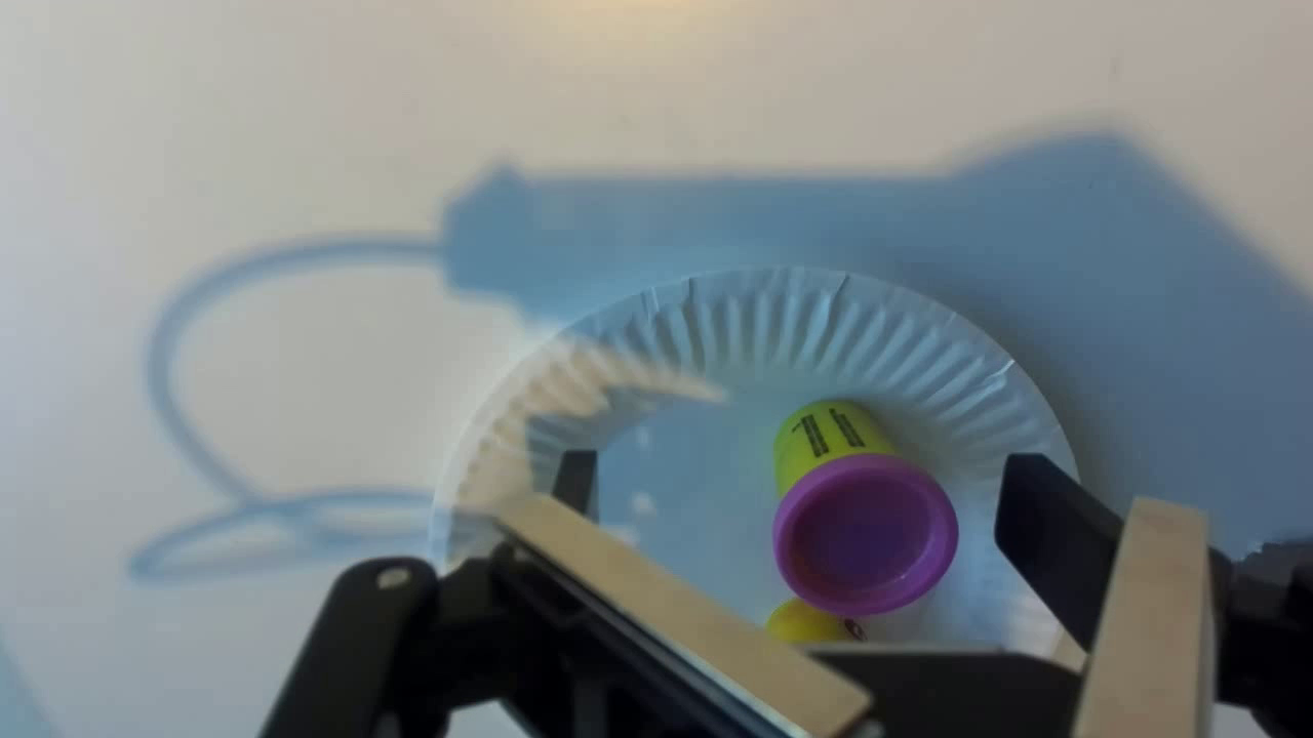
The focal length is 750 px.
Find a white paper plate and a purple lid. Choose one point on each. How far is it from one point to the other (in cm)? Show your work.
White paper plate: pixel (769, 318), depth ≈ 22.8 cm
Purple lid: pixel (865, 534), depth ≈ 21.2 cm
Gap across the image ≈ 6.7 cm
Depth gap = 22.8 - 21.2 = 1.6 cm
Distance = √(gap across the image² + depth gap²) = √(6.7² + 1.6²) = 6.9 cm
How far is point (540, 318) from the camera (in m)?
0.240
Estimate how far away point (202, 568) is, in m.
0.283
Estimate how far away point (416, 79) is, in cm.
21.2
